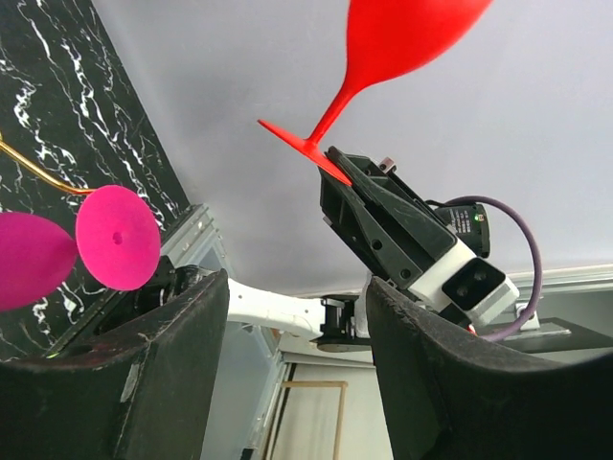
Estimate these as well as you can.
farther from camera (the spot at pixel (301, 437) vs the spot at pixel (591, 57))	the spot at pixel (301, 437)
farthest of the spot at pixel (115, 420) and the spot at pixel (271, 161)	the spot at pixel (271, 161)
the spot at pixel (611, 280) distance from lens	71 cm
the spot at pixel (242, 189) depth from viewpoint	81 cm
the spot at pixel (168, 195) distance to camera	74 cm
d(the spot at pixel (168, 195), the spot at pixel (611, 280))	88 cm
